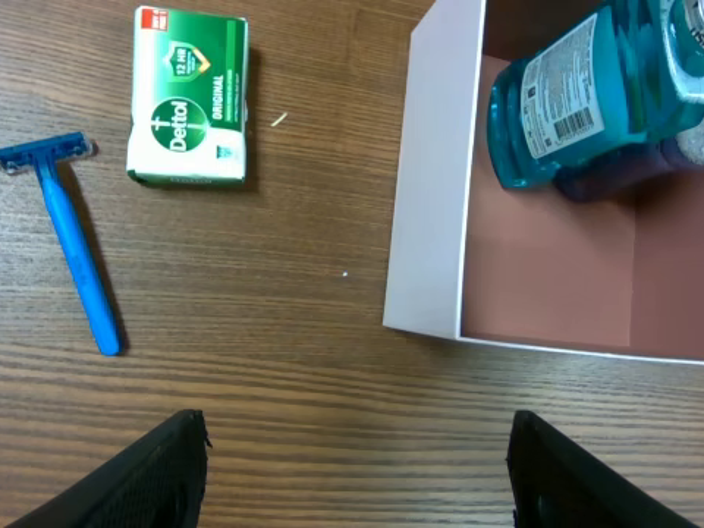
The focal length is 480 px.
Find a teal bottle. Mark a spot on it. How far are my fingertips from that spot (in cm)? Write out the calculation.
Where the fingertips would meet: at (355, 434), depth: about 9.5 cm
Teal bottle: at (615, 88), depth: about 21.8 cm
Forward = object depth - fingertip depth = 21.8 - 9.5 = 12.3 cm
Right of the fingertips: about 11.9 cm
Down from the fingertips: about -11.5 cm
Distance = sqrt(forward^2 + right^2 + down^2) = sqrt(12.3^2 + 11.9^2 + (-11.5)^2) = 20.6 cm
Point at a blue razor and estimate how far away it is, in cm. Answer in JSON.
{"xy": [38, 154], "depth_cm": 23.1}
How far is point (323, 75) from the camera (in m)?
0.289
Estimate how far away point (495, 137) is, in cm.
30.7
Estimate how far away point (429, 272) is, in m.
0.240
